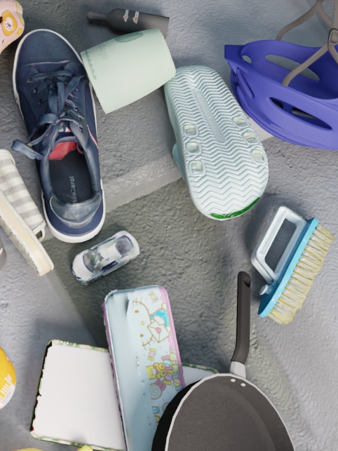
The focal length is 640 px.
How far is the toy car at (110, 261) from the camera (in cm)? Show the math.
Edges: (73, 274), (136, 240)
Real size parallel to the image plane ≈ 8.8 cm
Size in the image = √((136 - 73)² + (274 - 240)²) = 72 px
Depth = focal length · real size / size in the image = 640 · 8.8 / 72 = 78.2 cm
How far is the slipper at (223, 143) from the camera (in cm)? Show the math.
Edges: (180, 67), (244, 212)
Real size parallel to the image plane ≈ 20.3 cm
Size in the image = √((244 - 180)² + (212 - 67)²) = 158 px
Depth = focal length · real size / size in the image = 640 · 20.3 / 158 = 82.2 cm
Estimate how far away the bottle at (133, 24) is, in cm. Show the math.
Edges: (87, 17), (168, 26)
Real size parallel to the image plane ≈ 11.3 cm
Size in the image = √((168 - 87)² + (26 - 17)²) = 81 px
Depth = focal length · real size / size in the image = 640 · 11.3 / 81 = 89.3 cm
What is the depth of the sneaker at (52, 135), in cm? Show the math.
Edges: (44, 28), (66, 243)
Real size parallel to the image plane ≈ 26.5 cm
Size in the image = √((66 - 44)² + (243 - 28)²) = 216 px
Depth = focal length · real size / size in the image = 640 · 26.5 / 216 = 78.5 cm
